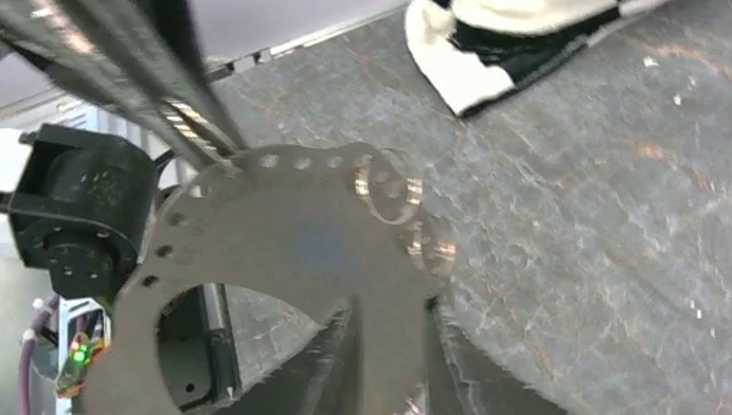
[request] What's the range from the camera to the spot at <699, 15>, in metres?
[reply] Around 0.520 metres.
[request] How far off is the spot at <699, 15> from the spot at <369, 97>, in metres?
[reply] 0.289 metres
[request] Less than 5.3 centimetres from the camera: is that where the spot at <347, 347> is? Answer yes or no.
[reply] no
